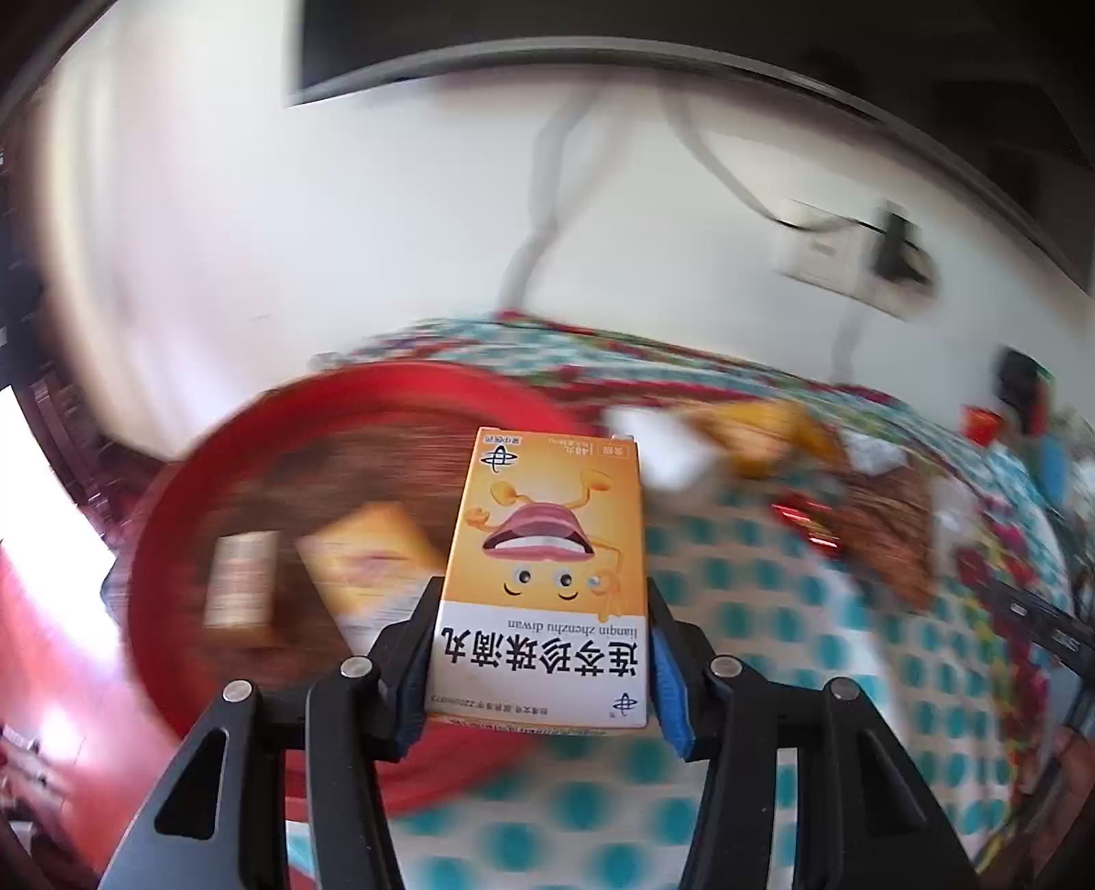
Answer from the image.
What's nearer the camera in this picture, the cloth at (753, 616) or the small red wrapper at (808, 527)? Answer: cloth
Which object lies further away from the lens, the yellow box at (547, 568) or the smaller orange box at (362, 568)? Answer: smaller orange box
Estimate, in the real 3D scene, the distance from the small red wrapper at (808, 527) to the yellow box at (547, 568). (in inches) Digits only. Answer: 9.1
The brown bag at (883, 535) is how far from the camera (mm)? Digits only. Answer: 188
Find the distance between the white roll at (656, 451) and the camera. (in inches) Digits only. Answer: 9.7
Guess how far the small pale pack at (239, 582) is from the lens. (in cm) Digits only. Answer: 17.9
